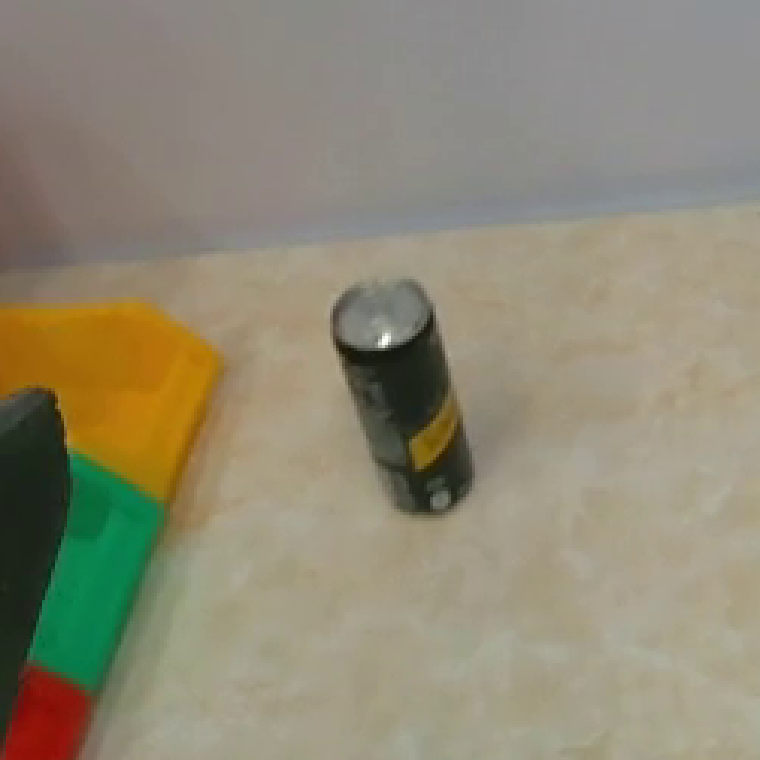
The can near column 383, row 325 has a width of 51 mm.
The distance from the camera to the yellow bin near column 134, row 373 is 812 mm.
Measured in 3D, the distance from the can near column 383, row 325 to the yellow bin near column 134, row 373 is 268 mm.
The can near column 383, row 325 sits 620 mm from the camera.
